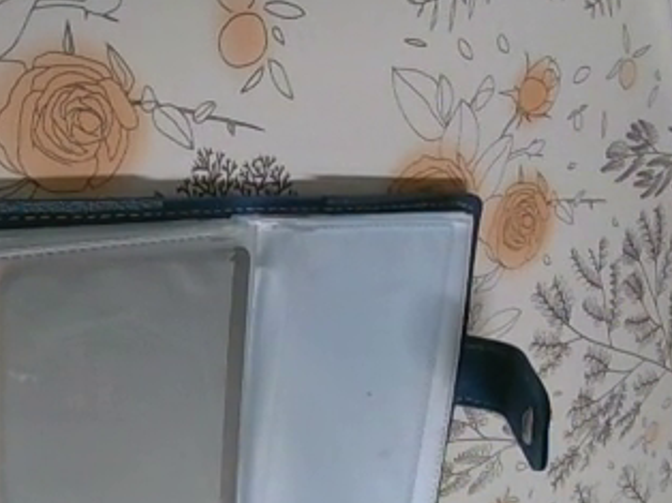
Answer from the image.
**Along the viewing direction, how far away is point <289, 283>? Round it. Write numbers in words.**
Eighteen centimetres.

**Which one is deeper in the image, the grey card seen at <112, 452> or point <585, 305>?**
Point <585, 305>.

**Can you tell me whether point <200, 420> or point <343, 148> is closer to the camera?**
Point <200, 420>.

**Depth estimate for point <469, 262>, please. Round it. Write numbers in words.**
Twenty-three centimetres.

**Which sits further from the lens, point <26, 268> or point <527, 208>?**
Point <527, 208>.

